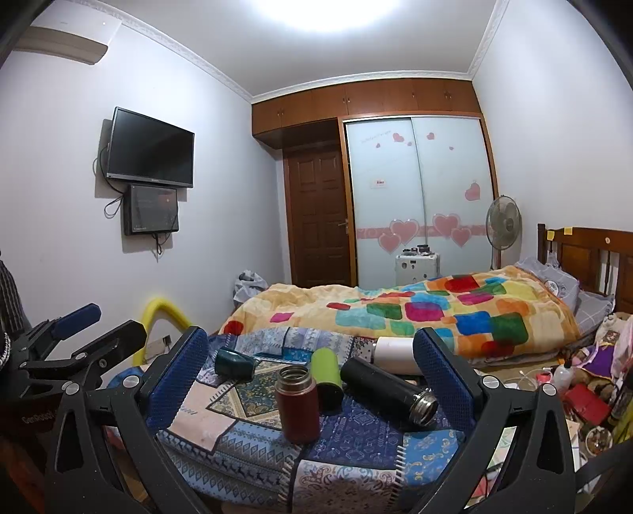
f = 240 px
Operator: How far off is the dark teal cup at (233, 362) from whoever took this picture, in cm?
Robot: 49.2cm
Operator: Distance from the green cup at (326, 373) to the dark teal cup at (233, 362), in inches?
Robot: 8.5in
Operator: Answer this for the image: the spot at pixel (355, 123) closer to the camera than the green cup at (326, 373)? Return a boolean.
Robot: false
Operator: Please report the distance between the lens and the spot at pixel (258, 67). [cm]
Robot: 174.8cm
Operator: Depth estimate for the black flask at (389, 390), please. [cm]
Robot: 34.5cm
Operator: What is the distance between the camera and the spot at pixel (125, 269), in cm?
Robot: 108.2cm
